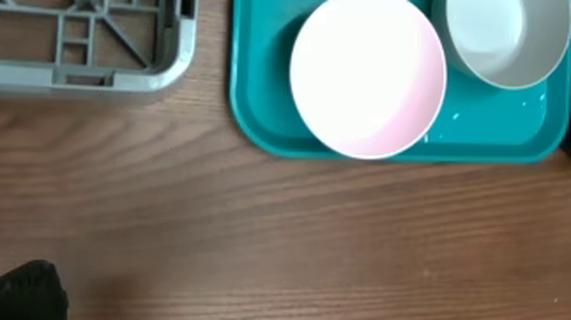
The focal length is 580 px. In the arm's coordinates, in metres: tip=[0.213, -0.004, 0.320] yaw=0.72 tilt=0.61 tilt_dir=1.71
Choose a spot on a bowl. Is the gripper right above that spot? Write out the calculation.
Bowl: at (368, 59)
Where the gripper would land: (169, 155)
Error right in the picture ≈ 0.140 m
Error up in the picture ≈ 0.072 m
Picture right, in the arm's axes = (cos(yaw), sin(yaw)) = (cos(0.72), sin(0.72)) = (0.752, 0.659)
Picture up, in the arm's axes = (-sin(yaw), cos(yaw)) = (-0.659, 0.752)
Move = error right × picture right + error up × picture up = 0.140 × (0.752, 0.659) + 0.072 × (-0.659, 0.752) = (0.058, 0.146) m
New position = tip + move = (0.213, -0.004) + (0.058, 0.146) = (0.271, 0.142) m
Length of the move = √(0.058² + 0.146²) = 0.157 m
Lined up (within 0.02 m)? 0.157 ≥ 0.02, so no
